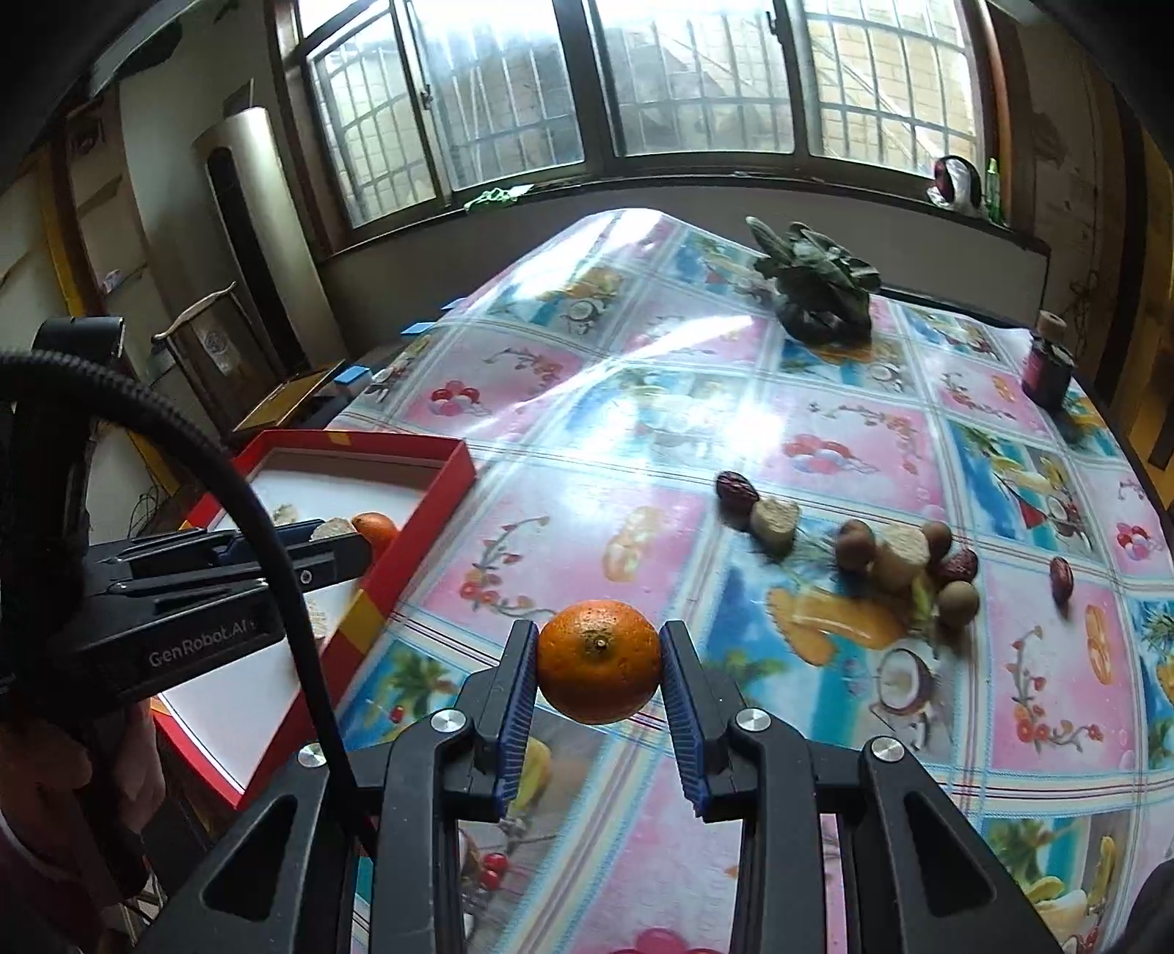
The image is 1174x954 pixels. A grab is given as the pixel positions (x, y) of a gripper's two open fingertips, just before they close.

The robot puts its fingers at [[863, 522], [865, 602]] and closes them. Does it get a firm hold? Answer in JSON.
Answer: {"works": true}

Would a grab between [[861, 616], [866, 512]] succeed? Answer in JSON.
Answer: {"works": true}

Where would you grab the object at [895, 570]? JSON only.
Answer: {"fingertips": [[872, 600], [876, 532]]}

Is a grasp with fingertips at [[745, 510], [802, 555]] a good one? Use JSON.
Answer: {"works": false, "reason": "blocked"}

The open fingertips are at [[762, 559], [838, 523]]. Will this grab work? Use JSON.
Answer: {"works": false, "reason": "slips"}

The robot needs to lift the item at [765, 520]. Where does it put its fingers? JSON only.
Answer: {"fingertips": [[764, 562], [784, 496]]}

